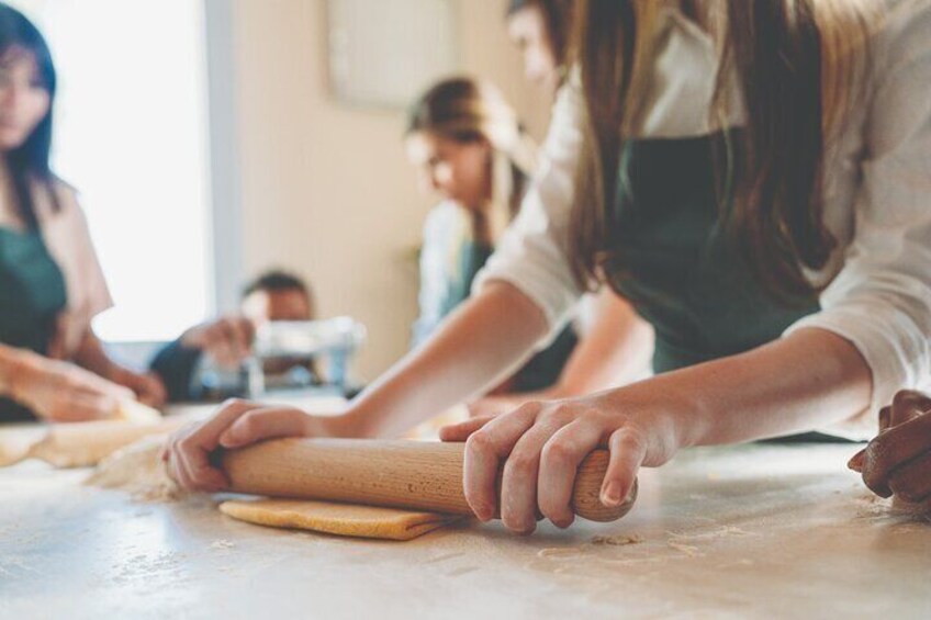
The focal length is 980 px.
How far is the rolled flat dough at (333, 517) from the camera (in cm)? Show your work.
Opposite edges: (217, 507), (439, 528)
Real span ≈ 15.7 cm
Span in the image = sqrt((439 - 217)^2 + (528 - 507)^2) = 223 px
Depth = focal length * real span / span in the image = 980 * 15.7 / 223 = 69.0 cm
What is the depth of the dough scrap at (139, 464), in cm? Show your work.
Opposite edges: (85, 482), (174, 483)
Real span ≈ 8.5 cm
Span in the image = sqrt((174 - 85)^2 + (483 - 482)^2) = 89 px
Depth = focal length * real span / span in the image = 980 * 8.5 / 89 = 93.6 cm
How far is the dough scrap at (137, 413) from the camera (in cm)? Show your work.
Opposite edges: (118, 410), (161, 415)
Real span ≈ 6.9 cm
Span in the image = sqrt((161 - 118)^2 + (415 - 410)^2) = 43 px
Depth = focal length * real span / span in the image = 980 * 6.9 / 43 = 157.3 cm
